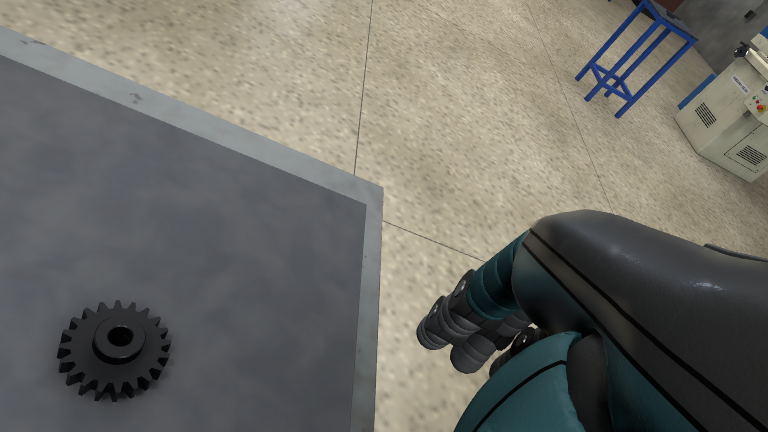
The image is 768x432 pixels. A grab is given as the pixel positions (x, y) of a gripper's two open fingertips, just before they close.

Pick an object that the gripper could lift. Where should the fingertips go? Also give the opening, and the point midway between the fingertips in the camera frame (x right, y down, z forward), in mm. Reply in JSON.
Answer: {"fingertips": [[47, 336], [177, 362]], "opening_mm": 90, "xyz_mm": [-199, 99, 397]}

